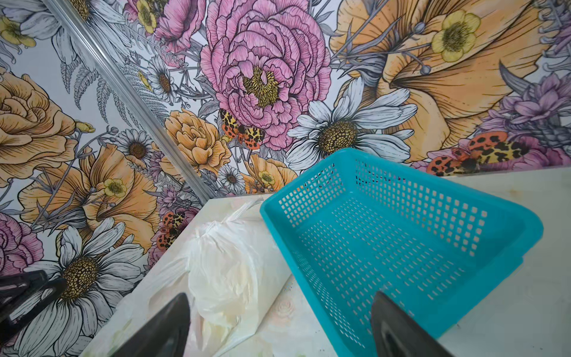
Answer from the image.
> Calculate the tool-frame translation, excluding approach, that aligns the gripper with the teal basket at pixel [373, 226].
Right 7.9 inches and down 6.5 inches
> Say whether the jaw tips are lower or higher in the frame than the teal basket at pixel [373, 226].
Lower
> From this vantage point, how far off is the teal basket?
~16.4 inches
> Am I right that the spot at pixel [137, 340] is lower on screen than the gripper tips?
Yes
